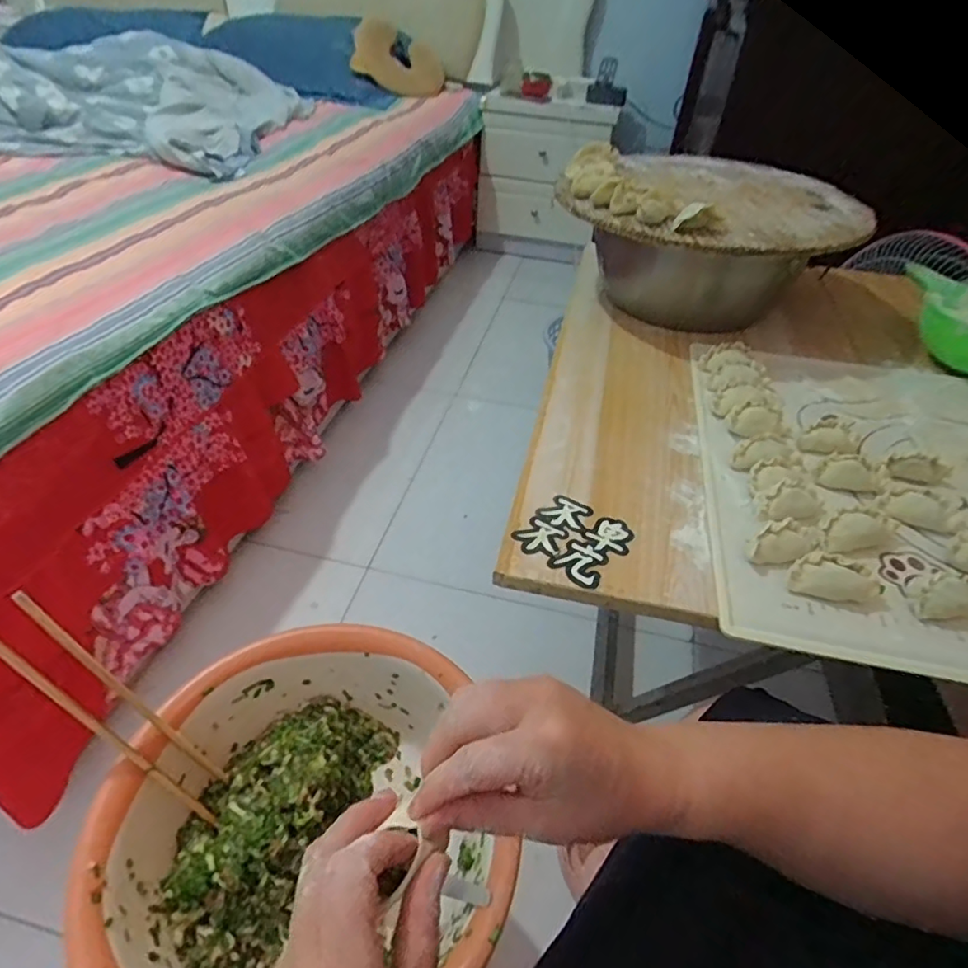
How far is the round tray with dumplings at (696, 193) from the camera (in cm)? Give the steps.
Opposite edges: (555, 185), (876, 227)
Real size ≈ 37.5 cm
Size in the image = sqrt((876 - 555)^2 + (227 - 185)^2) = 324 px
Focal length ≈ 570 px
Distance = focal length * real size / size in the image = 570 * 37.5 / 324 = 66.0 cm
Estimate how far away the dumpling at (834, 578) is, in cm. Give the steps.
Opposite edges: (790, 567), (881, 592)
Real size ≈ 6.6 cm
Size in the image = sqrt((881 - 790)^2 + (592 - 567)^2) = 94 px
Distance = focal length * real size / size in the image = 570 * 6.6 / 94 = 40.0 cm
